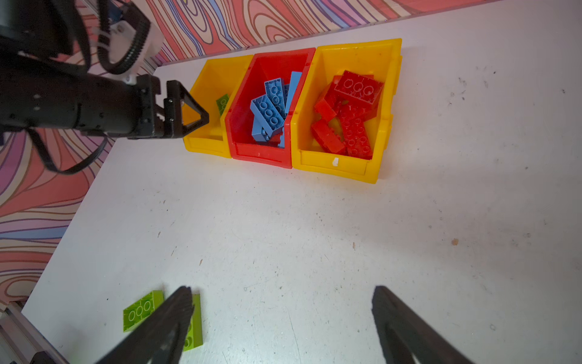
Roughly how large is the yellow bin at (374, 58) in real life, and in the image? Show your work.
Physical size ≈ 18.3 cm
Opposite edges: (331, 174), (356, 43)
Apparent size = √((356 - 331)² + (174 - 43)²) = 133 px
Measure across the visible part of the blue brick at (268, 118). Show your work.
Physical size ≈ 7.2 cm
Opposite edges: (256, 98), (278, 132)
Apparent size = √((278 - 256)² + (132 - 98)²) = 40 px
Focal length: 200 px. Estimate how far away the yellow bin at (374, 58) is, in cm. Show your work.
Depth = focal length × physical size / apparent size = 200 × 18.3 / 133 = 27.5 cm
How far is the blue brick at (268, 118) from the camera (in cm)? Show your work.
Depth = focal length × physical size / apparent size = 200 × 7.2 / 40 = 36.0 cm
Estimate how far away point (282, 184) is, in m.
0.345
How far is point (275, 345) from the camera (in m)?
0.259
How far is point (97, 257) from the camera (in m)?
0.440
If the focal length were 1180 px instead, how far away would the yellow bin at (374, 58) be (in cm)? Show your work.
Depth = focal length × physical size / apparent size = 1180 × 18.3 / 133 = 162.4 cm
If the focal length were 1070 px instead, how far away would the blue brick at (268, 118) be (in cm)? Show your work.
Depth = focal length × physical size / apparent size = 1070 × 7.2 / 40 = 192.6 cm
